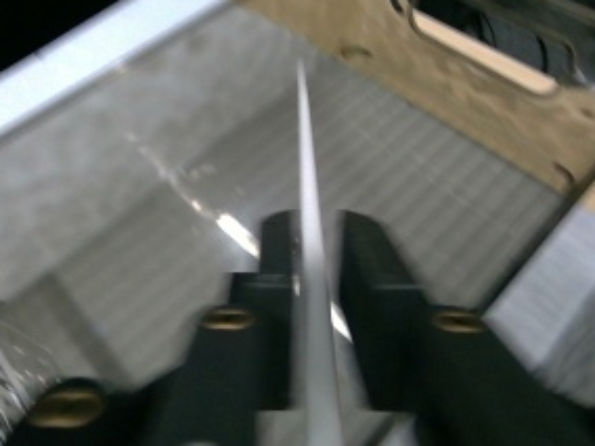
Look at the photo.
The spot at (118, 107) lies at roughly 7.2 inches from the camera.
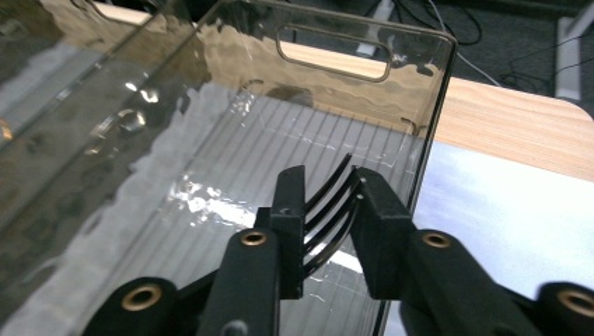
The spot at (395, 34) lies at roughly 7.2 inches from the camera.
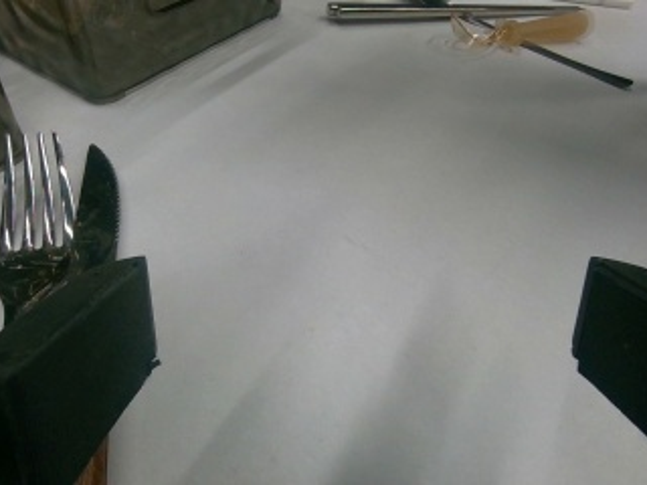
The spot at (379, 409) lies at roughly 5.3 inches from the camera.
